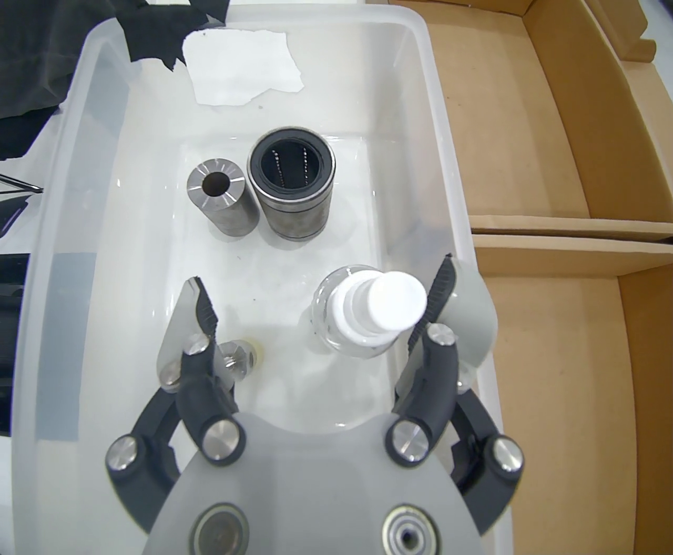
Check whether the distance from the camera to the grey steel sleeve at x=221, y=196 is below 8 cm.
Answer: Nope
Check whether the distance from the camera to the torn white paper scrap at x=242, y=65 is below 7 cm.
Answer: Nope
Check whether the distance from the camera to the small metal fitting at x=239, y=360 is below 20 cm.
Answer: Yep
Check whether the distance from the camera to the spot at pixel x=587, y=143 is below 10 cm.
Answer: Nope
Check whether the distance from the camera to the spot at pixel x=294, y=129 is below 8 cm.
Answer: Nope
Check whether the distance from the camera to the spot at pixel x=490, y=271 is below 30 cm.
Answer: Yep
